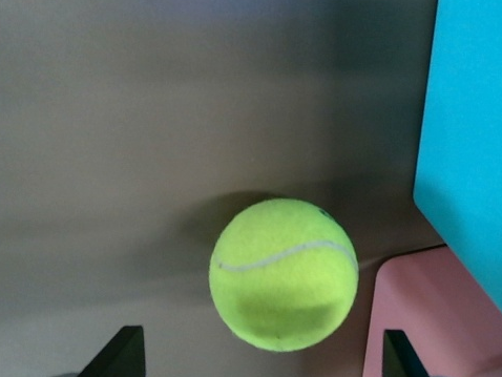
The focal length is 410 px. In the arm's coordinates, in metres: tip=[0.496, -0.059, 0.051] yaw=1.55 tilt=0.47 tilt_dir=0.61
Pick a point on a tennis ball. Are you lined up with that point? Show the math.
Tennis ball: pixel (284, 273)
Spot straight below the gripper: (266, 337)
Error right in the image ≈ 0.009 m
Error up in the image ≈ 0.027 m
Image right, in the arm's axes = (cos(yaw), sin(yaw)) = (cos(1.55), sin(1.55)) = (0.021, 1.000)
Image up, in the arm's axes = (-sin(yaw), cos(yaw)) = (-1.000, 0.021)
Move = error right · image right + error up · image up = 0.009 · (0.021, 1.000) + 0.027 · (-1.000, 0.021) = (-0.027, 0.010) m
Goal = tip + move = (0.496, -0.059) + (-0.027, 0.010) = (0.469, -0.049) m
Distance to move = √((-0.027)² + 0.010²) = 0.029 m
Lined up (within 0.02 m)? 0.029 ≥ 0.02, so no
